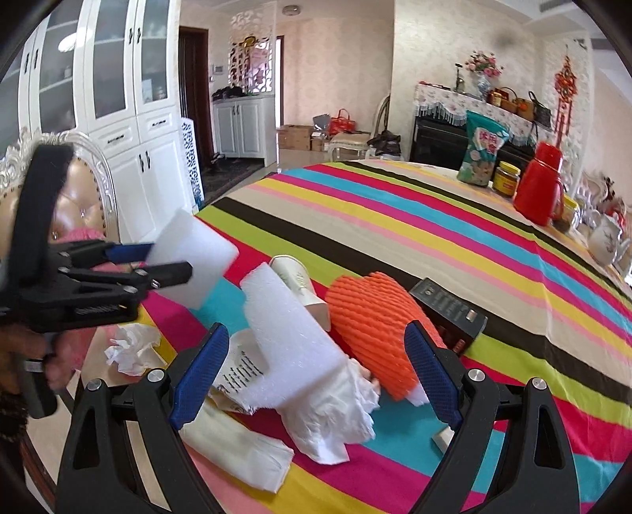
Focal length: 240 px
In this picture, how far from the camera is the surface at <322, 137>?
It's about 359.4 centimeters away.
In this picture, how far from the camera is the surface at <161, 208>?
It's about 156.3 centimeters away.
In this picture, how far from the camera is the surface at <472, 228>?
It's about 41.8 centimeters away.
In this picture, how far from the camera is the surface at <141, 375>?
It's about 16.7 centimeters away.
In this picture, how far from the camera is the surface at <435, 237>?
It's about 38.4 centimeters away.
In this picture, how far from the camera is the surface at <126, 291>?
It's about 10.7 centimeters away.
